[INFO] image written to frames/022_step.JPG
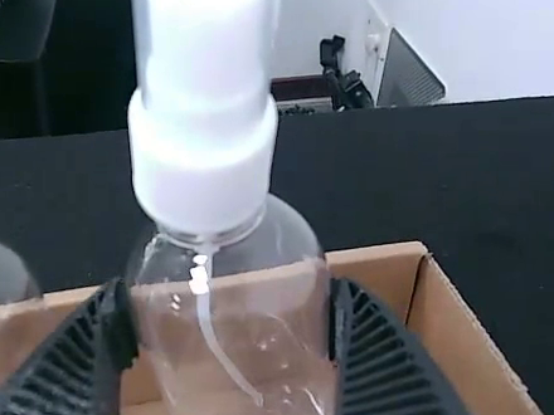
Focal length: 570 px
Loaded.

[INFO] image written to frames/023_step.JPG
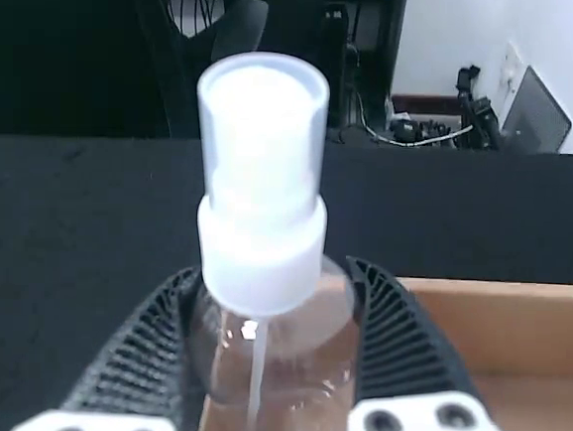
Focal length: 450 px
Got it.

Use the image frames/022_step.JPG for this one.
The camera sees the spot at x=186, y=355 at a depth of 11.7 centimetres.
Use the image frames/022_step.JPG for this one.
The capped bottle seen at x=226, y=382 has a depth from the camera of 12.0 centimetres.
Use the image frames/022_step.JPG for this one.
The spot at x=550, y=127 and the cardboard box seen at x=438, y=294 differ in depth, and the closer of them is the cardboard box seen at x=438, y=294.
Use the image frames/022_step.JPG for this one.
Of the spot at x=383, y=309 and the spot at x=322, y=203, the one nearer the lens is the spot at x=383, y=309.
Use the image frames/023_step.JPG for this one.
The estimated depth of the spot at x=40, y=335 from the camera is 20.6 centimetres.
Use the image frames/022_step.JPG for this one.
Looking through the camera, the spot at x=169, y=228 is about 10.3 centimetres away.
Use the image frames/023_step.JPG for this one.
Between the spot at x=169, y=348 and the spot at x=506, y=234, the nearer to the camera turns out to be the spot at x=169, y=348.
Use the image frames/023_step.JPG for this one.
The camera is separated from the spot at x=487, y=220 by 25.3 centimetres.
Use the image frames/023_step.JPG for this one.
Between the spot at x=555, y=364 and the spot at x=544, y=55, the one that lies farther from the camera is the spot at x=544, y=55.
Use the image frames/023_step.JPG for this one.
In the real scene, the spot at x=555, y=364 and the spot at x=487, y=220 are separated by 9.5 centimetres, point to point.
